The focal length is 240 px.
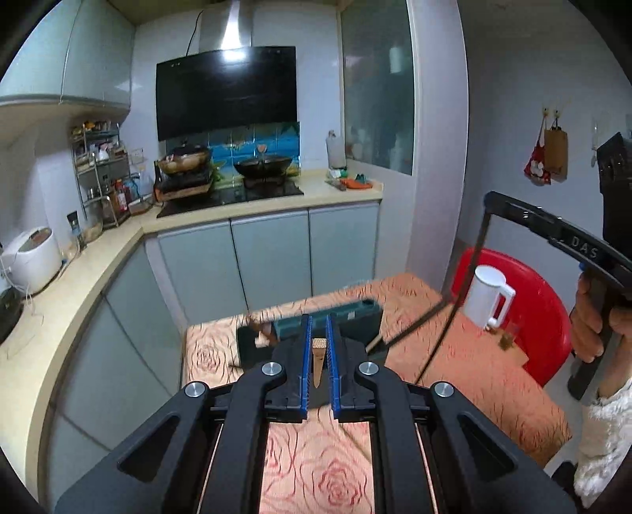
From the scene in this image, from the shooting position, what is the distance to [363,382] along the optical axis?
7.2 centimetres

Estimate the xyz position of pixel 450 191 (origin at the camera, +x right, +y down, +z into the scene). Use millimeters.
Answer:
(624, -329, 968)

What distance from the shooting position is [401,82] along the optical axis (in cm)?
79.8

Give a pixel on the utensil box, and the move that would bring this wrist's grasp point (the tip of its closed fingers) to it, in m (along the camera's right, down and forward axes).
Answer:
[347,318], offset (0.045, 0.044, 0.202)

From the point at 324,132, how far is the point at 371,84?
519 mm

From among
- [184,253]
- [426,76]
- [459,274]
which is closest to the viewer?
[426,76]

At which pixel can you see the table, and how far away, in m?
(465, 368), 0.400 m

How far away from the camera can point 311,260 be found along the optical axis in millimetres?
1260

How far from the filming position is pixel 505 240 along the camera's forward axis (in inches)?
66.43

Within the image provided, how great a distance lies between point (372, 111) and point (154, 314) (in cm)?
149.7

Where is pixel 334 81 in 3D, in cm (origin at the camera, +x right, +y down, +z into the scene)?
(12.7, -121.5, 130.3)

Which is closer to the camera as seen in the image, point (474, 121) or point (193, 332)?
point (193, 332)

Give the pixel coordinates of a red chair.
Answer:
[540,312]

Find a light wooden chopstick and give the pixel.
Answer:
(318,362)

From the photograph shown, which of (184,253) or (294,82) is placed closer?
(184,253)

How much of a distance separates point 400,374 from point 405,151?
2.950 ft

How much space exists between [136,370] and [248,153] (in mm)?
1346

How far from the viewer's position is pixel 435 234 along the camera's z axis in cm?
105.9

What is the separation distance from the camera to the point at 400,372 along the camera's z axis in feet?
1.368

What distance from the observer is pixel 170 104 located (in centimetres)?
99.4

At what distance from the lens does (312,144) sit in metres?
1.492
